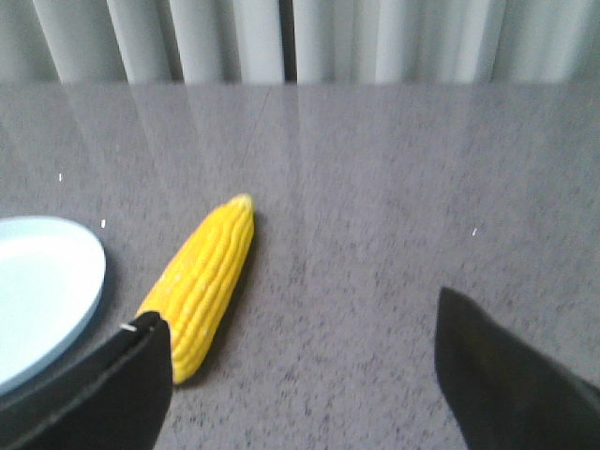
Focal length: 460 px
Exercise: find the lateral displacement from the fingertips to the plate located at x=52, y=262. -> left by 20.7cm
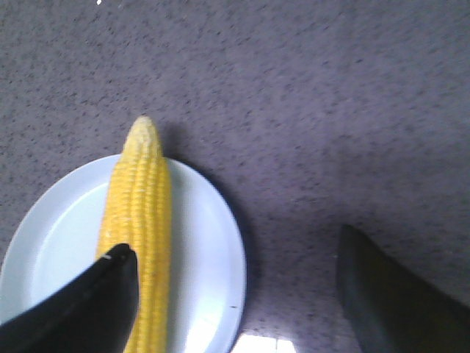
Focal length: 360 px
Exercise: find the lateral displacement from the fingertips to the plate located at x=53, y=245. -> left by 14.2cm
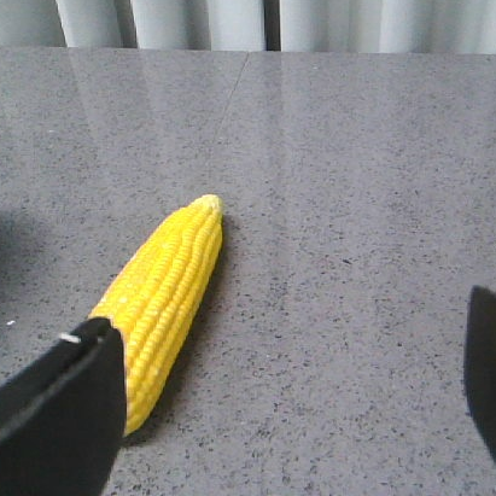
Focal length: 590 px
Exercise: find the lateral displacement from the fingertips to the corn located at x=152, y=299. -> left by 7.5cm
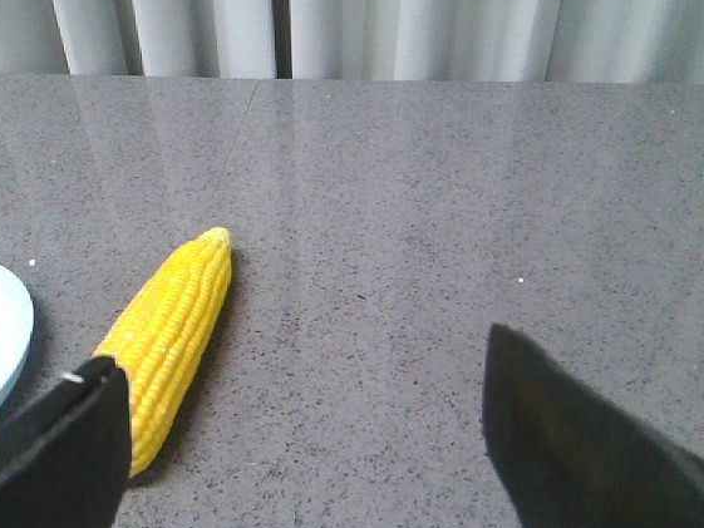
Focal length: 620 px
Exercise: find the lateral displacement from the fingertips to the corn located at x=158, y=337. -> left by 7.5cm
